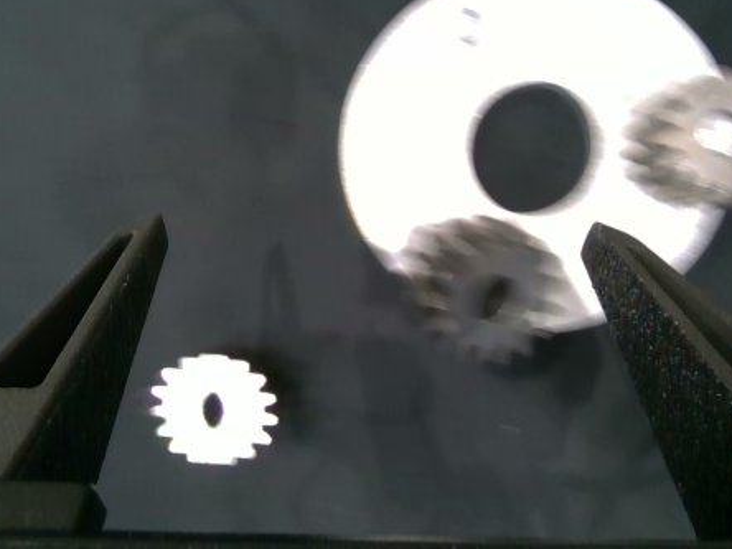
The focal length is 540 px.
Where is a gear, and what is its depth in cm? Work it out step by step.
Position in the image: (208, 376)
Endpoints: (214, 355), (214, 464)
Span in pixels = 464 - 355 = 109 px
Physical span ≈ 4.1 cm
Depth = focal length × physical span / span in pixels = 540 × 4.1 / 109 = 20.3 cm
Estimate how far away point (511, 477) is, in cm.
21.3
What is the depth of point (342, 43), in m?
0.218
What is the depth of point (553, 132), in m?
0.208
